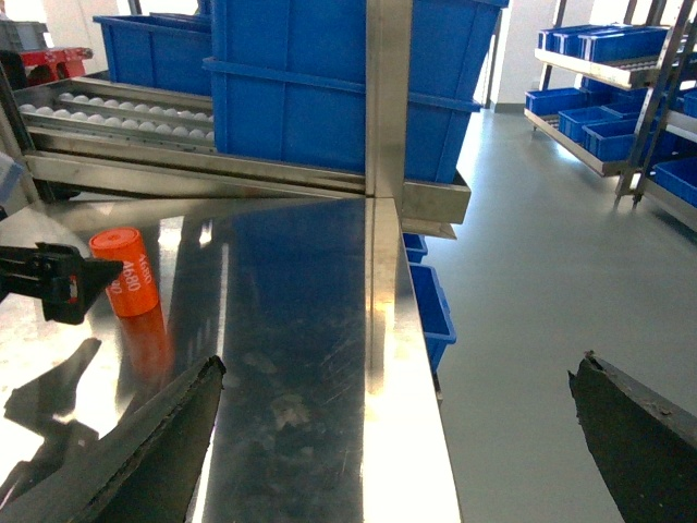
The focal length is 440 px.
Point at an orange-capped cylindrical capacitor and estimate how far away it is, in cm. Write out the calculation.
Location: (132, 293)
Edge pixels: (111, 229), (139, 314)
Size in the image = sqrt((139 - 111)^2 + (314 - 229)^2) = 89 px
Physical size ≈ 9.2 cm
Depth = focal length * physical size / size in the image = 440 * 9.2 / 89 = 45.5 cm
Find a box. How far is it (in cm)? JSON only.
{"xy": [433, 311], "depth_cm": 122.1}
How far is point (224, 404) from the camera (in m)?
0.358
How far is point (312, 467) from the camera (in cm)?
30.9
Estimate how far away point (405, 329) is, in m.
0.447
